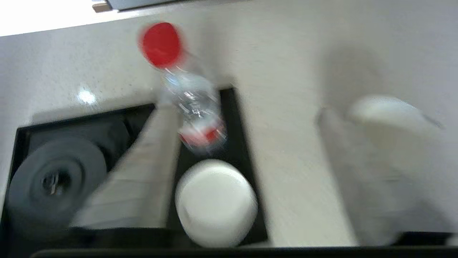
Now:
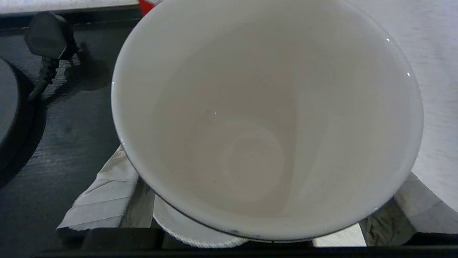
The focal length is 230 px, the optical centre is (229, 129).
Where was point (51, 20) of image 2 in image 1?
[114, 116]
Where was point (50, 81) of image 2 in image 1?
[115, 150]
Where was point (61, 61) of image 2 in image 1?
[119, 136]
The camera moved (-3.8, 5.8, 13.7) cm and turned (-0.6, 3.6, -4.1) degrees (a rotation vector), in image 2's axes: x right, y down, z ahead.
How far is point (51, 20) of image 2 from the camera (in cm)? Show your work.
In image 1: (114, 116)
Lens distortion: small
Corrected for the turn = (114, 116) rotated by (0.6, -3.6, 4.1) degrees = (97, 104)
Disparity in y = 104 - 20 = 84 px
Pixels from centre = 104 - 129 = -25 px
Depth = (focal length · move down - pixels from centre · move ahead) / disparity = (230 · 5.8 - (-25) · 13.7) / 84 = (1334 - (-342.5)) / 84 = 1676.5 / 84 = 20.0 cm
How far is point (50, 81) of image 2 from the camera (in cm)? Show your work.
In image 1: (115, 150)
Lens distortion: small
Corrected for the turn = (115, 150) rotated by (0.6, -3.6, 4.1) degrees = (95, 139)
Disparity in y = 139 - 81 = 58 px
Pixels from centre = 139 - 129 = 10 px
Depth = (focal length · move down - pixels from centre · move ahead) / disparity = (230 · 5.8 - 10 · 13.7) / 58 = (1334 - 137) / 58 = 1197 / 58 = 20.6 cm
